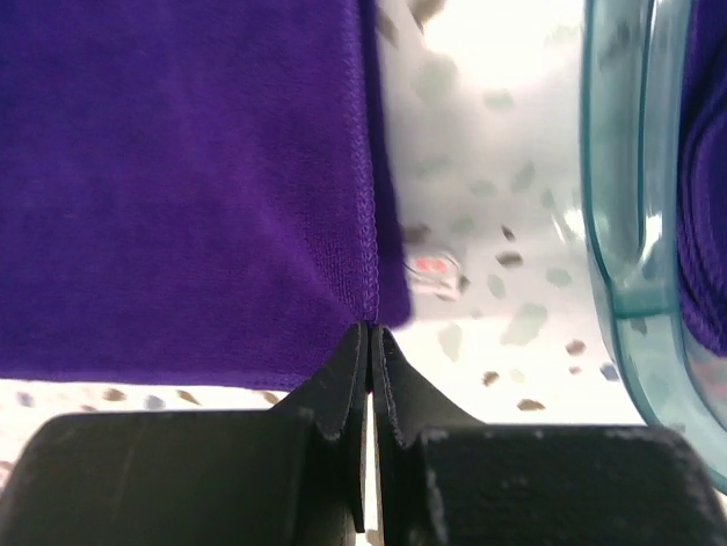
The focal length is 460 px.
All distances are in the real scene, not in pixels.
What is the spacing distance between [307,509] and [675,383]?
119 mm

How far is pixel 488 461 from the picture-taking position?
3.1 cm

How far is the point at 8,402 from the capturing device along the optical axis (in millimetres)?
353

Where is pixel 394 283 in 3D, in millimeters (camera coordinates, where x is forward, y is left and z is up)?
(224, -15, -5)

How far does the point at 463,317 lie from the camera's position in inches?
8.70

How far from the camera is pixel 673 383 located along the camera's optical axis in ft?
0.396

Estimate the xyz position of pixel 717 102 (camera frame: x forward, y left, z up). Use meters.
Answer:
(0.156, -0.124, 0.060)

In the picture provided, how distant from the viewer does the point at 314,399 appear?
86 millimetres

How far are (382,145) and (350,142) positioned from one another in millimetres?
16

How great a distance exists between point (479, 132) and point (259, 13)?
102 millimetres

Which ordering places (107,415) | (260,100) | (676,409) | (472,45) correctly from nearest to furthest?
(107,415)
(676,409)
(472,45)
(260,100)

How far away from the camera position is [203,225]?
22.3cm

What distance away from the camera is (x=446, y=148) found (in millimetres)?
194

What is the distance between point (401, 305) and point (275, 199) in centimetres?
7.9

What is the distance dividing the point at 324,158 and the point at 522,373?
140mm

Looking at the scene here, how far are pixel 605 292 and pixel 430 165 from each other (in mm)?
101

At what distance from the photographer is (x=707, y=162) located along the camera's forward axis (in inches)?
6.19

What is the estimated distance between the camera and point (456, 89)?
0.184m

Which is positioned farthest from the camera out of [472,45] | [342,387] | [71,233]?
[71,233]

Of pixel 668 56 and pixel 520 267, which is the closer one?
pixel 668 56

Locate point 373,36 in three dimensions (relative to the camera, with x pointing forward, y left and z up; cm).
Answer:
(18.5, -0.4, 9.6)

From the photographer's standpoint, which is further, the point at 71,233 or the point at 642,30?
the point at 71,233

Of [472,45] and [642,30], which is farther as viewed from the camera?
[472,45]
